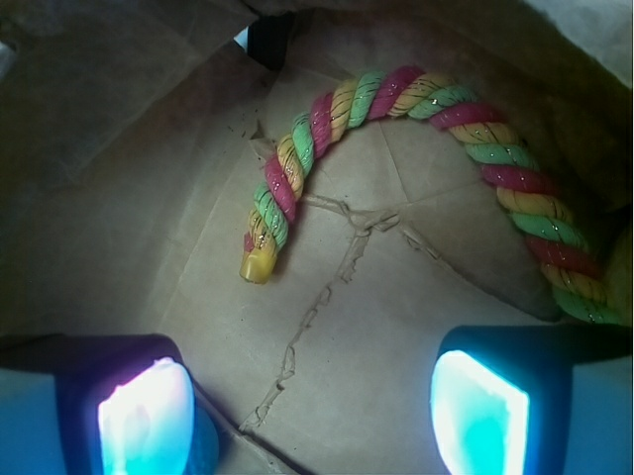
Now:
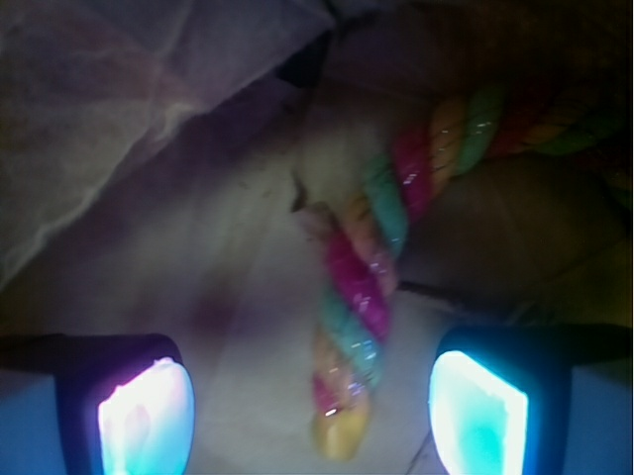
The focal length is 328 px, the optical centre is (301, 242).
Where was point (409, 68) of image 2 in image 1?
[334, 61]
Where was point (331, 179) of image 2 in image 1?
[280, 126]
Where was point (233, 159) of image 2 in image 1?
[226, 110]
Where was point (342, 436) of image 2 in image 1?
[252, 264]
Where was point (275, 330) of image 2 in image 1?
[235, 215]
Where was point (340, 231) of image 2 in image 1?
[275, 152]
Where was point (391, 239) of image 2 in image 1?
[302, 158]
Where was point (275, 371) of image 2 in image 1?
[231, 241]
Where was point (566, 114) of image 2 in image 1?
[421, 89]
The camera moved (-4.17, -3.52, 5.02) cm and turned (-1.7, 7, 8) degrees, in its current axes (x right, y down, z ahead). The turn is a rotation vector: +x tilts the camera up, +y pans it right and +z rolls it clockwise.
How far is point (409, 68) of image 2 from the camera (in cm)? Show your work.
Match in image 1: (334, 61)
Lens distortion: small
Corrected for the turn = (334, 61) rotated by (1.7, -7, -8) degrees = (268, 48)
Disparity in x = 268 - 409 = -141 px
Pixels from centre = 268 - 301 = -33 px
Depth = (focal length * move right - pixels from centre * move ahead) / disparity = (328 * (-4.17) - (-33) * 5.02) / (-141) = (-1367.76 - (-165.66)) / (-141) = -1202.1 / (-141) = 8.5 cm
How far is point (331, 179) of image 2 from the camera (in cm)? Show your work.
Match in image 1: (280, 126)
Lens distortion: small
Corrected for the turn = (280, 126) rotated by (1.7, -7, -8) degrees = (222, 120)
Disparity in x = 222 - 331 = -109 px
Pixels from centre = 222 - 301 = -79 px
Depth = (focal length * move right - pixels from centre * move ahead) / disparity = (328 * (-4.17) - (-79) * 5.02) / (-109) = (-1367.76 - (-396.58)) / (-109) = -971.18 / (-109) = 8.9 cm
